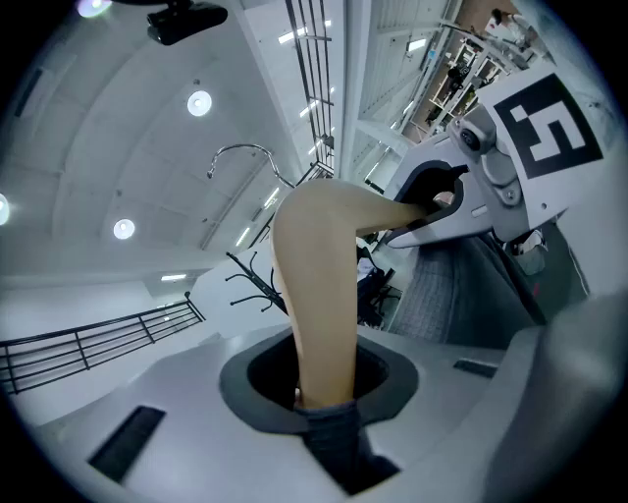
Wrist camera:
Q1. Distance between the point at (335, 258) and the point at (438, 240) please
I need it in meters. Number only.
A1. 0.11

Q2. Which one's nearer, the point at (196, 289) or the point at (324, 256)?
A2. point at (324, 256)

Q3. Locate the black coat rack and estimate the distance from the camera (meters).
A3. (257, 280), 0.86 metres

